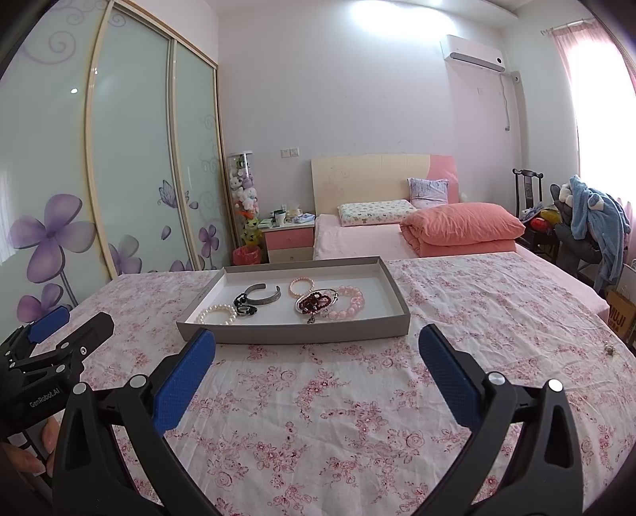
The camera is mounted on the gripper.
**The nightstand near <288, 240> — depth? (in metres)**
2.13

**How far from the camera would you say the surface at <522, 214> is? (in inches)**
67

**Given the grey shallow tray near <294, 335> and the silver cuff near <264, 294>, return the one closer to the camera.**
grey shallow tray

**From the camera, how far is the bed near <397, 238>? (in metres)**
1.58

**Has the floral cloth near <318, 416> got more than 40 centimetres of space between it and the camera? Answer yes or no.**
no

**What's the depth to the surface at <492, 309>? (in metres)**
0.31

